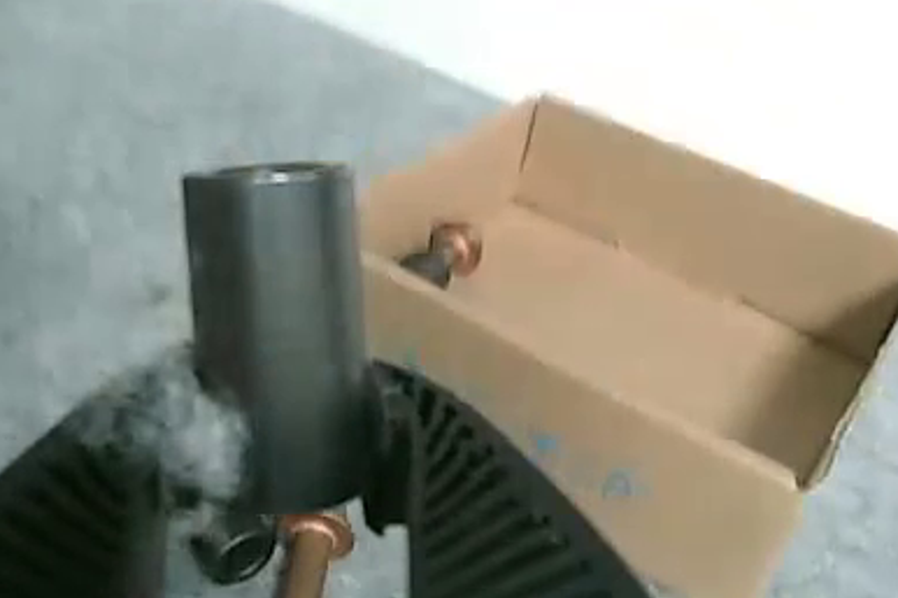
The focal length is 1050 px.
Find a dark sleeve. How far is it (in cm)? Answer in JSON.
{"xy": [273, 322], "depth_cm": 11.2}
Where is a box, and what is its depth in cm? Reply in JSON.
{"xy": [664, 345], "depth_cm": 36.5}
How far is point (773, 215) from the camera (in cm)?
37.1
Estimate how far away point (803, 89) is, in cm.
44.4
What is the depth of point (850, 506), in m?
0.312
